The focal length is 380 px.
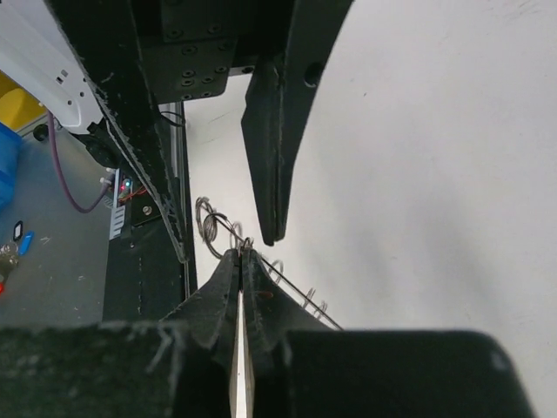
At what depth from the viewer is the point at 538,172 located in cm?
38.0

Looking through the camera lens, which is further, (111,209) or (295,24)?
(111,209)

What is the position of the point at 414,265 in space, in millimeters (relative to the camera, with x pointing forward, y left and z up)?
(380, -132, -55)

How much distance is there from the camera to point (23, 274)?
0.606 metres

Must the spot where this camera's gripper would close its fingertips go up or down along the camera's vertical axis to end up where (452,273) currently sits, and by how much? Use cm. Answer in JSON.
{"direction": "down", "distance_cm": 4.1}

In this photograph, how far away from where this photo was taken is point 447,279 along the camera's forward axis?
36.4 centimetres

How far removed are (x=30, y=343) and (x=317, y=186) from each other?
1.449ft

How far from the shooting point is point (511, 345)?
323 millimetres

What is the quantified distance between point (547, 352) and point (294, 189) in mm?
287

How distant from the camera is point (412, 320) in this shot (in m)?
0.357

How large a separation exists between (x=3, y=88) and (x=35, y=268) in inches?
101.46

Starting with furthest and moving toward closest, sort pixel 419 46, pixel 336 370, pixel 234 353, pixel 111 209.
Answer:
pixel 111 209 → pixel 419 46 → pixel 234 353 → pixel 336 370

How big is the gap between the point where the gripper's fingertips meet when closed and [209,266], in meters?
0.333

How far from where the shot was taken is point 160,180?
0.143 m

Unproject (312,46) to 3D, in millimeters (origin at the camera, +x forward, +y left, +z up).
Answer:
(130, -11, 55)

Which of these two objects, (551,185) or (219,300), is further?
(551,185)

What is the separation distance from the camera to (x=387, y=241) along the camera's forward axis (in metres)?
0.401

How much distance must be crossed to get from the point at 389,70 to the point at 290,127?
0.413m

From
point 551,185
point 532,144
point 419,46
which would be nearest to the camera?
point 551,185

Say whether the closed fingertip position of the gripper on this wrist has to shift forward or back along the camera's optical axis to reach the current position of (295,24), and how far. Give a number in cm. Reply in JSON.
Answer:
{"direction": "back", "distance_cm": 2.6}

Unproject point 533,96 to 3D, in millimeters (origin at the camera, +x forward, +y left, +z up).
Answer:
(417, -266, 118)

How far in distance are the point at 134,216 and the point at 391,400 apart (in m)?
0.577

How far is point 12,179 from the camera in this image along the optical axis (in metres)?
0.749

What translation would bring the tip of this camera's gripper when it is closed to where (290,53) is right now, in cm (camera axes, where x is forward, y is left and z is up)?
(-1.9, -1.9, 7.2)

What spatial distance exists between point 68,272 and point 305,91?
56.3 centimetres

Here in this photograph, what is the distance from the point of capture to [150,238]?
1.731ft

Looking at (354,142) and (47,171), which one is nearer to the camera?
(354,142)
